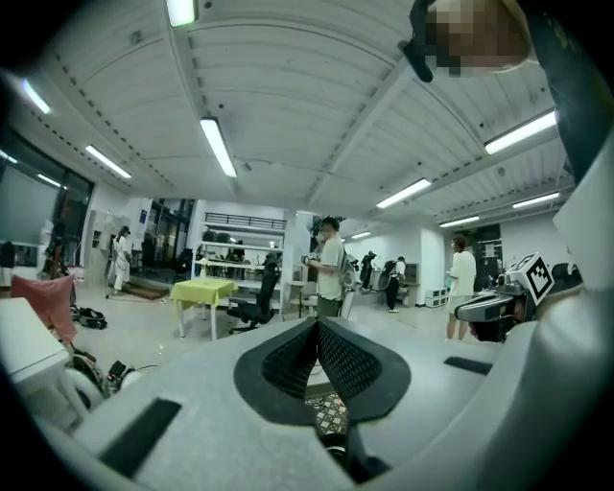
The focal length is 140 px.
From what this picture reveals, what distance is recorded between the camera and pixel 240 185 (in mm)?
3123

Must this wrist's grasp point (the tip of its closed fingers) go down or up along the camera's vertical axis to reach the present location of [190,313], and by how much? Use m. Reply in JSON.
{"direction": "down", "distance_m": 1.218}

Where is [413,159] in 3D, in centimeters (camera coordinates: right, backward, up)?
(161.8, -185.5, 138.7)

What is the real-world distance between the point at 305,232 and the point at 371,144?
4.49m

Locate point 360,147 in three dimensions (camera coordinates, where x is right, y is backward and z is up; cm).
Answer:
(69.9, -182.7, 144.4)

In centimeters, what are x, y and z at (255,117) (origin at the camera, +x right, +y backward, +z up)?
(-70.2, -138.0, 159.2)

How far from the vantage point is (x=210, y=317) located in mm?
2149

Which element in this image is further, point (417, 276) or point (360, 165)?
point (417, 276)

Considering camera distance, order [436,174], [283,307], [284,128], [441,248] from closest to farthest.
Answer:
1. [284,128]
2. [436,174]
3. [283,307]
4. [441,248]

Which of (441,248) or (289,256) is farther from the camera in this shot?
(441,248)

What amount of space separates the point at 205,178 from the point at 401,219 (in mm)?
5648

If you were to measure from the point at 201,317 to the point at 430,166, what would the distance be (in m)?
4.78

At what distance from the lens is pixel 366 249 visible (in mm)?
5744

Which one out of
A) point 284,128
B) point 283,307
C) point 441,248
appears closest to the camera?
point 284,128

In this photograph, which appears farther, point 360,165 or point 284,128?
point 360,165

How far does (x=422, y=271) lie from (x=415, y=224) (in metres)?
1.42

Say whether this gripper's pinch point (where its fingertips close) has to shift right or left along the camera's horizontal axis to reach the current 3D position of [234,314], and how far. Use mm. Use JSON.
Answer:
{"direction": "left", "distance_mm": 1047}

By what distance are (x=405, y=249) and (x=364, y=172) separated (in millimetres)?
3038

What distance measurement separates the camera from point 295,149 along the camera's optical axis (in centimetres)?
198.9

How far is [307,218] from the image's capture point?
6.19 metres

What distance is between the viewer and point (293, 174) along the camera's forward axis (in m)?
2.67

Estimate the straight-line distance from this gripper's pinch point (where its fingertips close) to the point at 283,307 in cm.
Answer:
326.9

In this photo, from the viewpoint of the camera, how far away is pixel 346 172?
97.44 inches

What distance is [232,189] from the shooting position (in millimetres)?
2971

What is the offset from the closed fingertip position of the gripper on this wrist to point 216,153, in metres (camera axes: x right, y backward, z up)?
(-1.299, -1.439, 1.291)

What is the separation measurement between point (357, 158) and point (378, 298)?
4.02m

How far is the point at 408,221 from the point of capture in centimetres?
410.6
